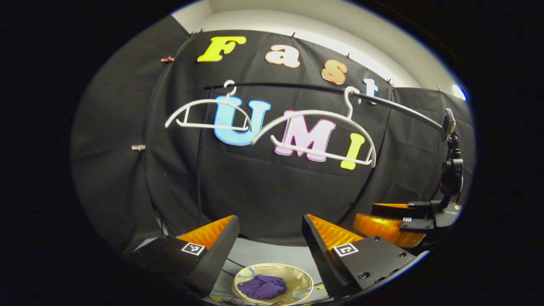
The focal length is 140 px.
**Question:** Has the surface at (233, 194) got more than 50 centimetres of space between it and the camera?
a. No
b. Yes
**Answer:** b.

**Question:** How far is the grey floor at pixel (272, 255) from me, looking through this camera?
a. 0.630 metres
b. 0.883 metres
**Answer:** b.

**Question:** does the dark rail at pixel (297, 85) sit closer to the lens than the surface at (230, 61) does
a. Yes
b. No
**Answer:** a.

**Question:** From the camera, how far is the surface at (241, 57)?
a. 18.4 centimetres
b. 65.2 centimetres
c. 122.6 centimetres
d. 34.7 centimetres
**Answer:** b.

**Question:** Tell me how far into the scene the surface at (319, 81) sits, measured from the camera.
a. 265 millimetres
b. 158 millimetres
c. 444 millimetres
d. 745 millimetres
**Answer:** d.

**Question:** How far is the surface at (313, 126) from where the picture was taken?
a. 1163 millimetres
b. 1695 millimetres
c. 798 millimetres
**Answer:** c.

